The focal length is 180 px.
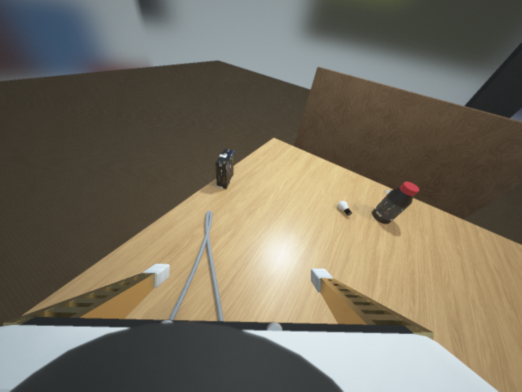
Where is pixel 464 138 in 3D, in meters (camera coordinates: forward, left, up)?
(0.617, -0.708, 0.203)

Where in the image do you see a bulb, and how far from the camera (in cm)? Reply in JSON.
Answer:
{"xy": [344, 207], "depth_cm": 43.1}

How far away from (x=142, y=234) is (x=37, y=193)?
170.8cm

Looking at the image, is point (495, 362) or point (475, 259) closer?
point (495, 362)

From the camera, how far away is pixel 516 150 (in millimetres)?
571

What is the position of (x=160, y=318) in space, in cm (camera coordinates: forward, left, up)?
(25.0, 14.1, -17.2)

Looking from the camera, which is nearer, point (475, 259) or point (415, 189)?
point (415, 189)

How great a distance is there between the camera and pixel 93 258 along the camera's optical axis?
1046 millimetres

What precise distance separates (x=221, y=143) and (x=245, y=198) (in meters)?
1.823

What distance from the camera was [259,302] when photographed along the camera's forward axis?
28.0 cm

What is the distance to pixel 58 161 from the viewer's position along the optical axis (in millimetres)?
1548

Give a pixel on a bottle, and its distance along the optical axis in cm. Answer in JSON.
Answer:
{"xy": [395, 203], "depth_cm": 39.2}

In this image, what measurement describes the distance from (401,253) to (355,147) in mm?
576

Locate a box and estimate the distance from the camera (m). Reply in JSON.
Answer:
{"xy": [224, 168], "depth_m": 0.398}

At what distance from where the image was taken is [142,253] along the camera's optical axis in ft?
1.010

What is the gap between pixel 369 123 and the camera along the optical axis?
742mm

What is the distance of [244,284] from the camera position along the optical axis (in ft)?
0.973

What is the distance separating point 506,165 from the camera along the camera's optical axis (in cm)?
60.0

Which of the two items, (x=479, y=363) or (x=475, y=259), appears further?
(x=475, y=259)

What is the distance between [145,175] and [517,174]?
2.120m
